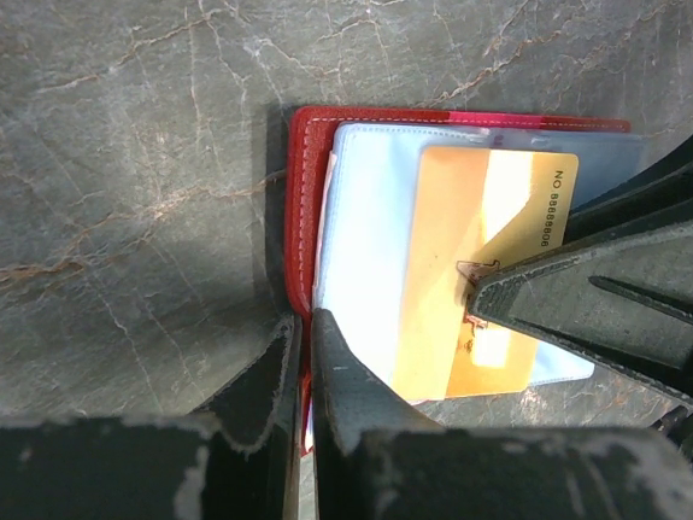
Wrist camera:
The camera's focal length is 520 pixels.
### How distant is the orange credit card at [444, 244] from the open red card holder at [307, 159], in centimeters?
approximately 5.5 cm

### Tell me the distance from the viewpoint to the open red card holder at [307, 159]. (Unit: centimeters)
approximately 13.4 cm

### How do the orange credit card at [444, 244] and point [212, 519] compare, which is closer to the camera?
point [212, 519]

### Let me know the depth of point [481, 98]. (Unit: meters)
approximately 0.171 m

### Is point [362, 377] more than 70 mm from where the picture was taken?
yes

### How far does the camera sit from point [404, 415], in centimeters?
approximately 7.9 cm

